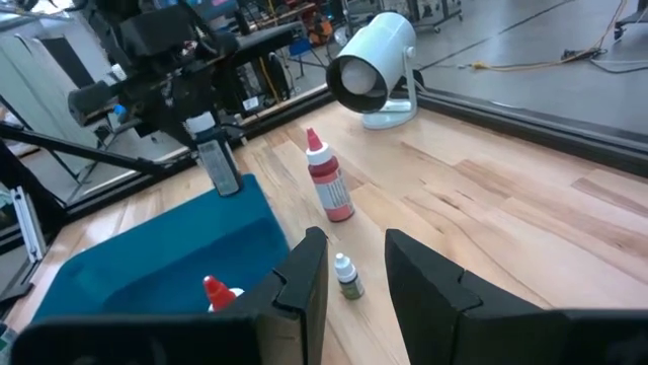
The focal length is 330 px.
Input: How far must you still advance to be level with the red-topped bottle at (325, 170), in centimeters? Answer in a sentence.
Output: Only counting the approach direction, the red-topped bottle at (325, 170) is forward of the fingertip plane by 25.0 centimeters.
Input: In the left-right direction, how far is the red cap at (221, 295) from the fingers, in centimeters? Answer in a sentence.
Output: The arm's lateral step to align the jaws with the red cap at (221, 295) is 7.5 centimeters left.
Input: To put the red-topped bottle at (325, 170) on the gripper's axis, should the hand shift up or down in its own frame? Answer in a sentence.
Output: In the gripper frame, the vertical direction toward the red-topped bottle at (325, 170) is down.
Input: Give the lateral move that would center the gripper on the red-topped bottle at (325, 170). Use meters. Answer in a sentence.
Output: Seen from the wrist camera, the red-topped bottle at (325, 170) is offset from the fingertips by 0.011 meters left.
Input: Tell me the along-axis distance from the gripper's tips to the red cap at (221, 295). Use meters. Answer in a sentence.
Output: Moving straight along its axis, the tool tip reaches the level of the red cap at (221, 295) after 0.069 meters.
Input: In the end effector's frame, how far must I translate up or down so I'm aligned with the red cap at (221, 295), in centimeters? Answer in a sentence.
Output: The gripper's vertical error to the red cap at (221, 295), expressed in its own frame, is 7.9 centimeters down.
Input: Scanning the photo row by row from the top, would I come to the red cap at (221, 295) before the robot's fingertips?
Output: No.
